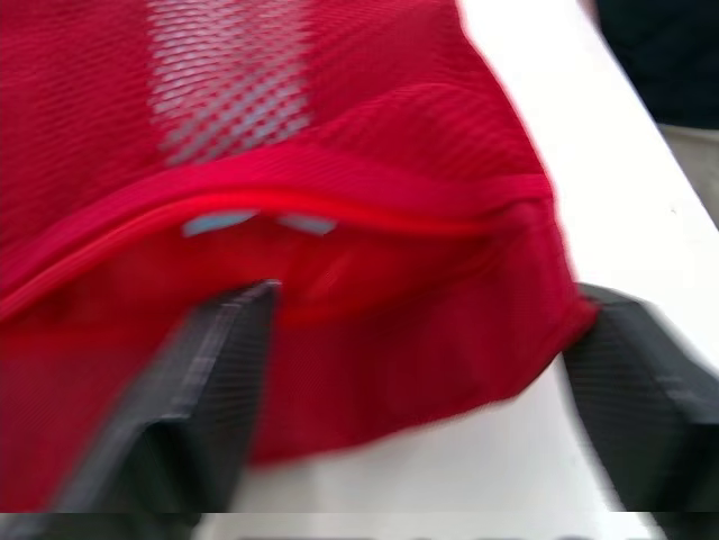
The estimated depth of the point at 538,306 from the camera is 80 mm.
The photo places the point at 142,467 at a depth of 56 mm.
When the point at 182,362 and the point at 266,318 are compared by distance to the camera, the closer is the point at 182,362.
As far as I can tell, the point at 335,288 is 109 mm from the camera.
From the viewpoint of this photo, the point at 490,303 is 92 mm away.
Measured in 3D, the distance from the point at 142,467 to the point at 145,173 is 62 mm.
